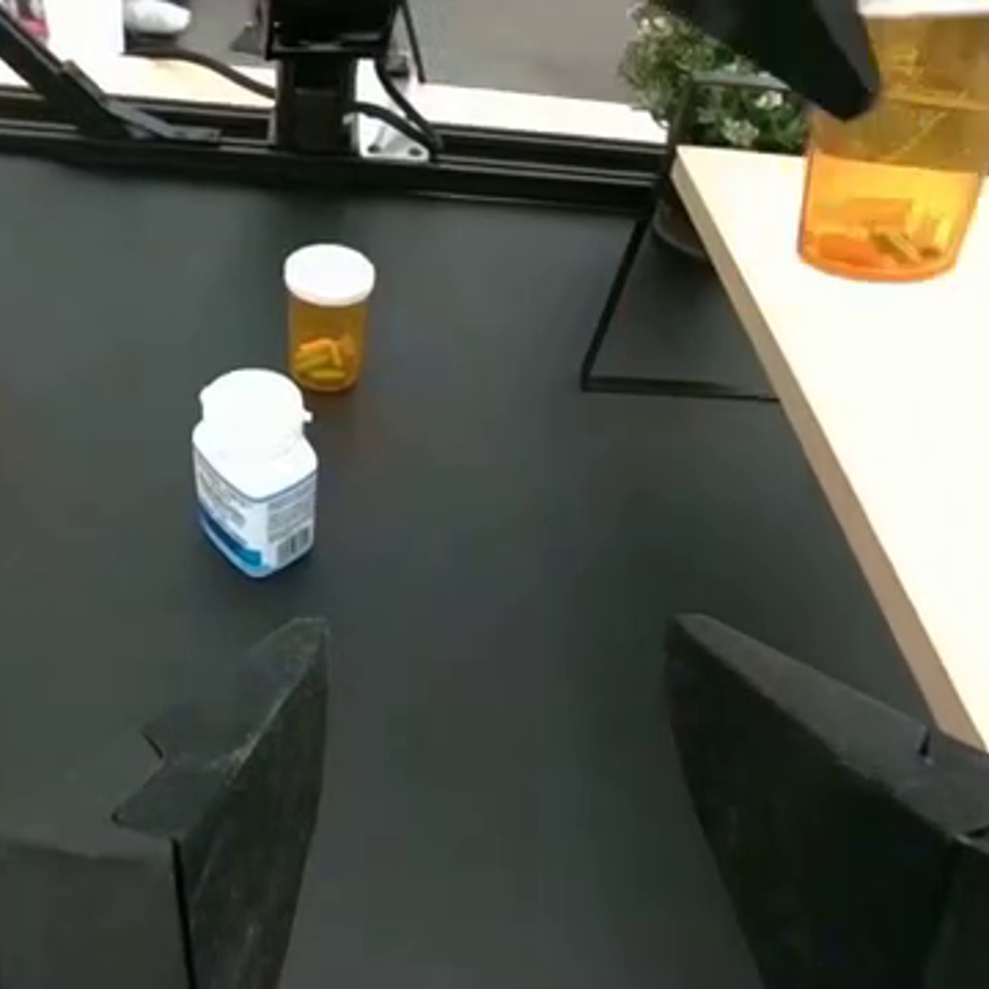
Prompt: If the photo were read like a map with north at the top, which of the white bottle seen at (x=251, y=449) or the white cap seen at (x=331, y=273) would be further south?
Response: the white bottle

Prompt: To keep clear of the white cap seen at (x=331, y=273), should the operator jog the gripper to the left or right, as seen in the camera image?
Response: right

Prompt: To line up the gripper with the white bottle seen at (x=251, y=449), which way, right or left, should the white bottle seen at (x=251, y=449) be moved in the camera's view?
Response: right

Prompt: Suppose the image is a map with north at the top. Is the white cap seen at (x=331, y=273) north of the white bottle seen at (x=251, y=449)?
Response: yes

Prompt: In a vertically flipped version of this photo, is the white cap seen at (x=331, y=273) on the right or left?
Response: left

